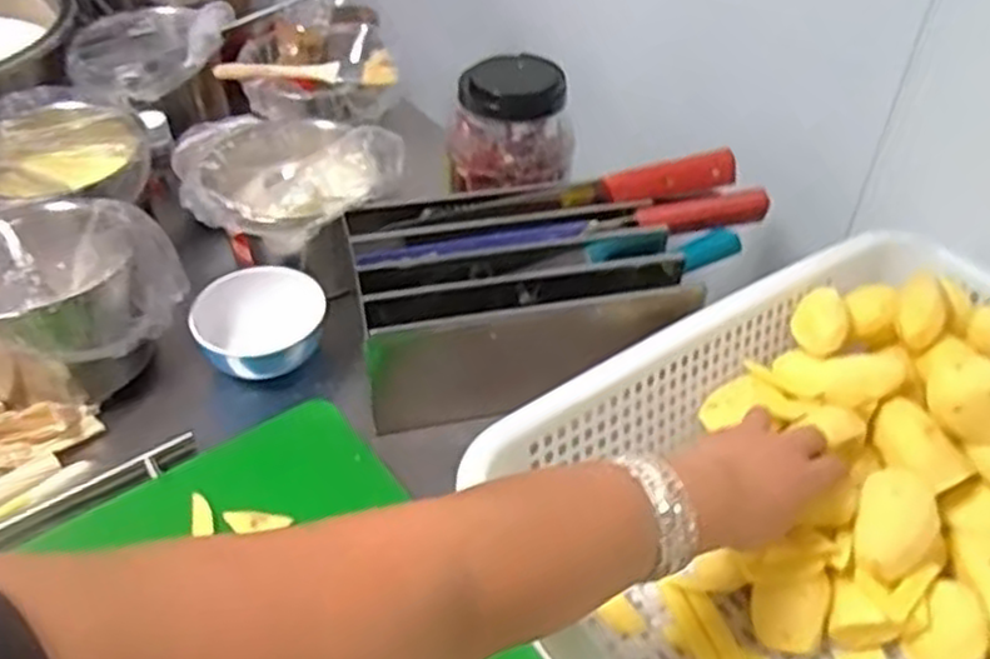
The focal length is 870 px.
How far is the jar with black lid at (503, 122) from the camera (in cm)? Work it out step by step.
Opposite edges: (513, 53), (513, 187)
Physical span ≈ 12.2 cm
Span in pixels = 187 − 53 = 134 px
Distance = focal length × physical span ÷ span in pixels = 870 × 12.2 ÷ 134 = 79.2 cm
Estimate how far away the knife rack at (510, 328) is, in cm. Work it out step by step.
Opposite edges: (363, 344), (705, 299)
Physical span ≈ 29.9 cm
Span in pixels = √((705 − 363)² + (344 − 299)²) = 345 px
Distance = focal length × physical span ÷ span in pixels = 870 × 29.9 ÷ 345 = 75.4 cm
